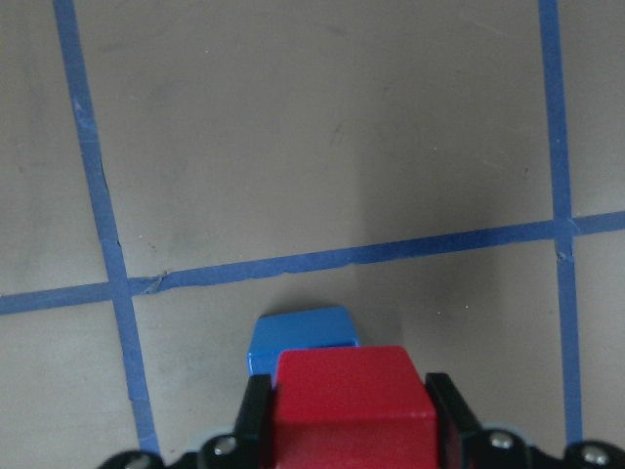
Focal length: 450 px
* **the blue block camera distance:** 203 mm
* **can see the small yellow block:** no
* **point (295, 425) z-depth:** 129 mm
* **closer to camera (point (423, 441) vs point (561, 228)):** point (423, 441)
* **est. distance point (286, 115) to the red block at (354, 396):** 143 mm
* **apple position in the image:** not in view
